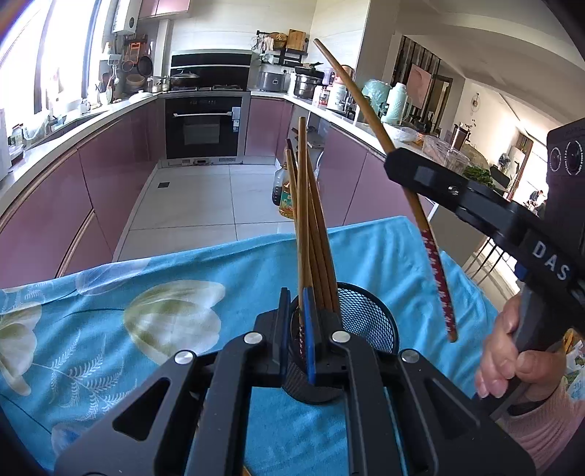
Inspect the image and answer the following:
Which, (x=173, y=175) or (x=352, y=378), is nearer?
(x=352, y=378)

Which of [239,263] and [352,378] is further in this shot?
[239,263]

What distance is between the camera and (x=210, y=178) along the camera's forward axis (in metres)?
1.939

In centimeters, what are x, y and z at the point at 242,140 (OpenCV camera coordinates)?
(-52.2, -96.2, 208.2)

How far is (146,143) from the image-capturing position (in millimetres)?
1512

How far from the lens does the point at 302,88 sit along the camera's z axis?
1.659 metres

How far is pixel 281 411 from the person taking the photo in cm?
16.9

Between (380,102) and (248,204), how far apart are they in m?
1.240

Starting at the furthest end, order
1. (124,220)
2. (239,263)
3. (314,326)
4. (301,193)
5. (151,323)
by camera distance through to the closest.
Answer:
(124,220) → (239,263) → (151,323) → (301,193) → (314,326)

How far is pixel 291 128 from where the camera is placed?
74.01 inches

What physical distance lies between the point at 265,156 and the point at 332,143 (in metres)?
1.274

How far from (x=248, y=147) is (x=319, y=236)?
2244 millimetres

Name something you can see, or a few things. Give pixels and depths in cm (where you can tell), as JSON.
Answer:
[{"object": "blue floral cloth", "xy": [110, 311], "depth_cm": 19.4}, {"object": "single chopstick", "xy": [439, 282]}, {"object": "mesh holder", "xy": [366, 315]}]

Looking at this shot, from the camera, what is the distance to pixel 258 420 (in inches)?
6.18

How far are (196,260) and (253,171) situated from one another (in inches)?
79.73

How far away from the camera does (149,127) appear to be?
153.0cm

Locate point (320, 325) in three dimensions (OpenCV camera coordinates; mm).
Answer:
(11, 39, 93)

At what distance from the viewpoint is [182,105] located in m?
1.639
